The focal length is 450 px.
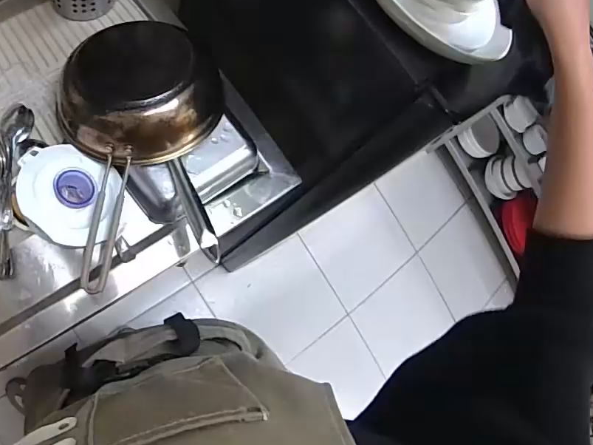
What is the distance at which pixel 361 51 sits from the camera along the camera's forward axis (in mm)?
719

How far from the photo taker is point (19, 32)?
1.955 feet

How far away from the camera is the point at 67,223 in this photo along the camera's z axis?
20.02 inches

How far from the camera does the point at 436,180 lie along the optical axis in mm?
1864

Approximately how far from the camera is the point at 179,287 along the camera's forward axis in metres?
1.39

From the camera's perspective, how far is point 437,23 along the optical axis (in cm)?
47.9

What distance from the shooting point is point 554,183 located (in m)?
0.34

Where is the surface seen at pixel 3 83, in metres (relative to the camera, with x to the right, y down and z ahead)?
(-0.437, -0.219, 0.563)

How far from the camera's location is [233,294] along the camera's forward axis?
4.811 feet

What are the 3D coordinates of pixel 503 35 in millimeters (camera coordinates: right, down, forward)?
(283, -224, 503)

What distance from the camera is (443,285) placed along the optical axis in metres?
1.77
